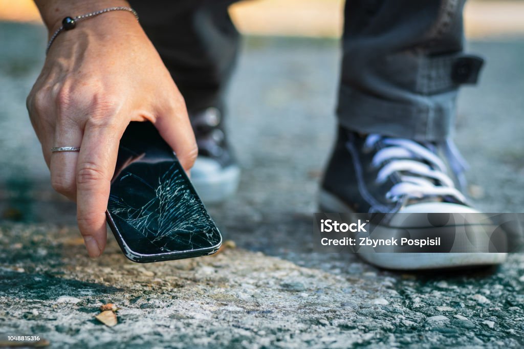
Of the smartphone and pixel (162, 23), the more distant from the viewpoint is pixel (162, 23).
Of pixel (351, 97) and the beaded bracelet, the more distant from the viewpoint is pixel (351, 97).
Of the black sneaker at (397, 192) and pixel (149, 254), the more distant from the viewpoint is the black sneaker at (397, 192).
